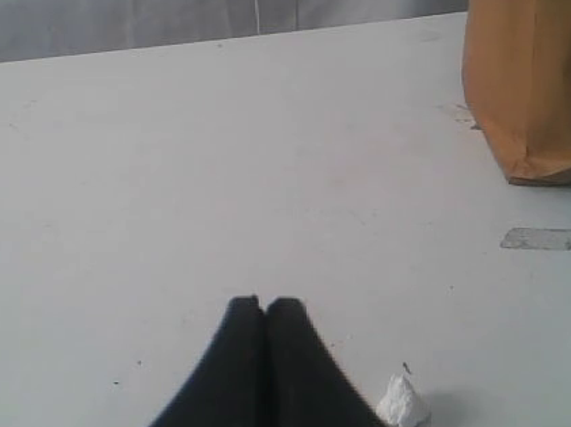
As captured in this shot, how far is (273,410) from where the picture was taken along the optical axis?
0.092 meters

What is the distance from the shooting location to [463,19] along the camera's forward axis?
726 millimetres

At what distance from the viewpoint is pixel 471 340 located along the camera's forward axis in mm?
344

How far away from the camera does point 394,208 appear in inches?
17.29

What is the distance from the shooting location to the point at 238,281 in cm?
38.7

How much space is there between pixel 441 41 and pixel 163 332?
46.0 cm

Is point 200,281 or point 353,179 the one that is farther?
point 353,179

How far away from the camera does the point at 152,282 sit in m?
0.388

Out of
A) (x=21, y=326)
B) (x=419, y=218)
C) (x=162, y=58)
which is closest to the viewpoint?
(x=21, y=326)

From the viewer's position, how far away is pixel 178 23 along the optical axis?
2.597 ft

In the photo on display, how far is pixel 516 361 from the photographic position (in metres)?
0.333

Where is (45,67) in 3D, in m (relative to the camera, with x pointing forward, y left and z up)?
(0.675, 0.248, 0.151)

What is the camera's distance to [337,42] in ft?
2.268

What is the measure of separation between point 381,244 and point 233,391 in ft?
1.083

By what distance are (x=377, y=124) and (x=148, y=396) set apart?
11.86 inches

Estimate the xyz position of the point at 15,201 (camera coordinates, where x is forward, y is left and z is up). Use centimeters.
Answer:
(46.6, 19.0, 0.9)

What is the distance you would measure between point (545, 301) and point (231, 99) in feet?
1.070

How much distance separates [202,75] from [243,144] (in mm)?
151

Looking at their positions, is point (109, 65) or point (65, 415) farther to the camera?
point (109, 65)

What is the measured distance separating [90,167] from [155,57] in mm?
221

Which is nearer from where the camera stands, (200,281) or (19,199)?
(200,281)

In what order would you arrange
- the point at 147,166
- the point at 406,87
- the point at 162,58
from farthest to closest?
the point at 162,58 > the point at 406,87 > the point at 147,166

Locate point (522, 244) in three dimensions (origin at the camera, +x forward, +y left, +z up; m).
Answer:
(0.404, -0.140, -0.018)
